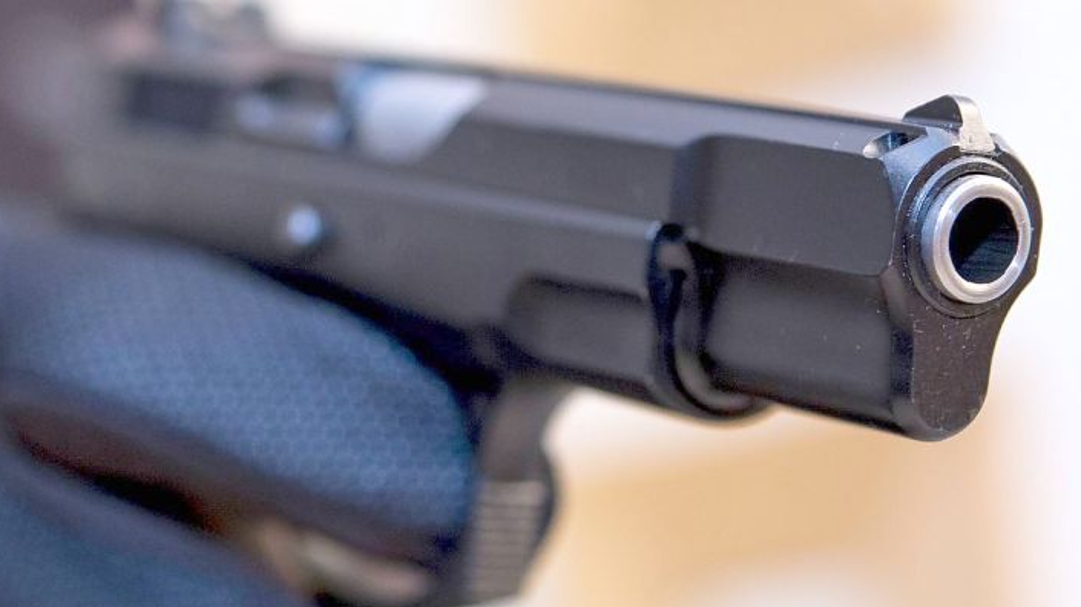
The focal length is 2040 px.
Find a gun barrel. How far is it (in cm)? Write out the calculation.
Location: (588, 219)
Endpoints: (66, 135), (1017, 296)
Apparent size = sqrt((1017 - 66)**2 + (296 - 135)**2) = 965 px
Physical size ~ 12.5 cm
Depth = focal length * physical size / apparent size = 2040 * 12.5 / 965 = 26.4 cm
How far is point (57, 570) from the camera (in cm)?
31.3
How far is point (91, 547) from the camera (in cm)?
31.3
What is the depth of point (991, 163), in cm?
22.4
